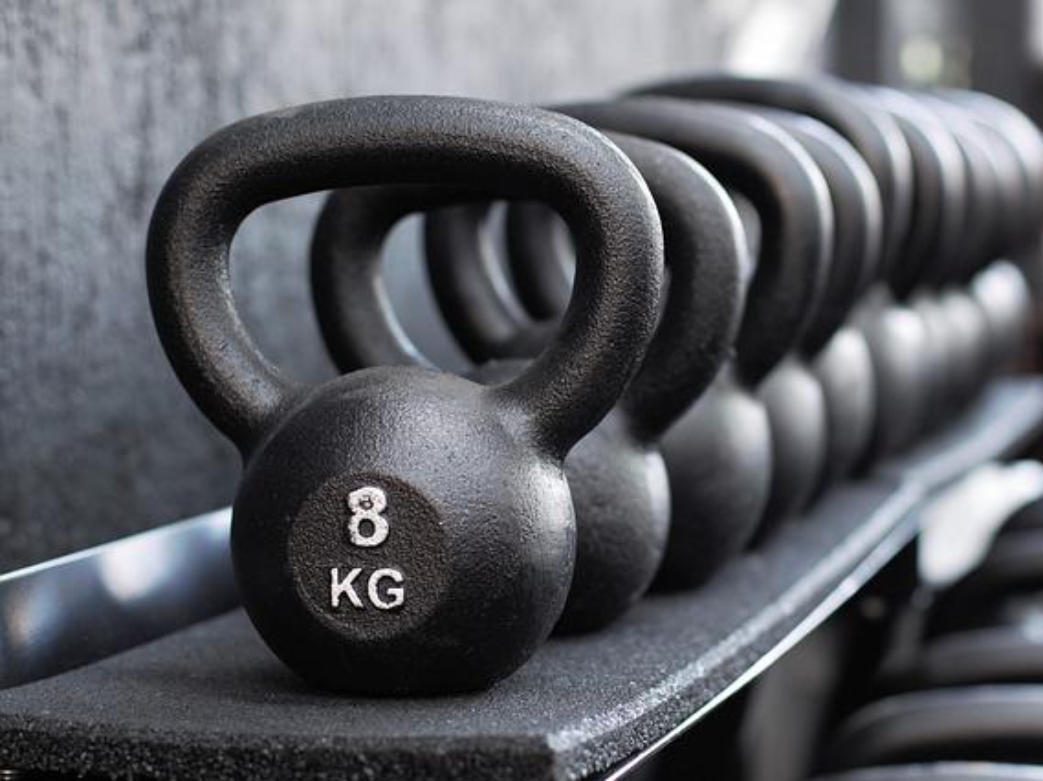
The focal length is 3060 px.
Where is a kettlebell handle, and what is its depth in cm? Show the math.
Location: (407, 158)
Endpoints: (147, 242), (660, 246)
Size in pixels = sqrt((660 - 147)**2 + (246 - 242)**2) = 513 px
Real size ~ 18.4 cm
Distance from the camera = focal length * real size / size in pixels = 3060 * 18.4 / 513 = 109.8 cm
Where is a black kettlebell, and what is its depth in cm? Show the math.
Location: (406, 450)
Endpoints: (400, 692), (406, 98)
Size in pixels = sqrt((406 - 400)**2 + (692 - 98)**2) = 594 px
Real size ~ 21.2 cm
Distance from the camera = focal length * real size / size in pixels = 3060 * 21.2 / 594 = 109.2 cm
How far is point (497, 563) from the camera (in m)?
1.073
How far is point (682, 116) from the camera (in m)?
1.328
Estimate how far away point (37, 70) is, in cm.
127.0
